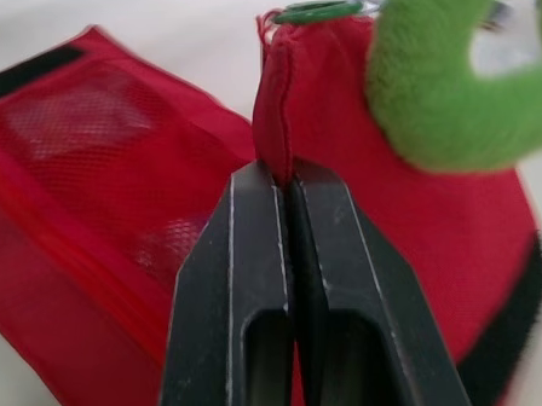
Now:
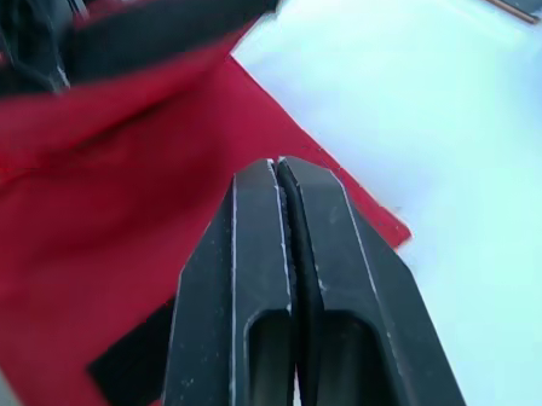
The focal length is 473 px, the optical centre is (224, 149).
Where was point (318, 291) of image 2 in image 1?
on the gripper
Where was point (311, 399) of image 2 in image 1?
on the gripper
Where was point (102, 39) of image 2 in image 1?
moved
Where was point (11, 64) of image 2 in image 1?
moved
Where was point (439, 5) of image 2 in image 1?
hidden
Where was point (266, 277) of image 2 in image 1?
on the gripper
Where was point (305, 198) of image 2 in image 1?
on the gripper
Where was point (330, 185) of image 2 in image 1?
on the gripper
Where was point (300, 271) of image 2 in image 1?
on the gripper
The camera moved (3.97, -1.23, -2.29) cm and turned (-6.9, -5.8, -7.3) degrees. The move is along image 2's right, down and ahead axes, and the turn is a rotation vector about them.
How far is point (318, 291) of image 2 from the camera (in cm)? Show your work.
In image 1: it moves with the camera, so can't triangulate
Depth by eye ≈ 6.0 cm
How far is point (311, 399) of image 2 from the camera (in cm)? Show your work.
In image 1: it moves with the camera, so can't triangulate
Depth by eye ≈ 6.3 cm
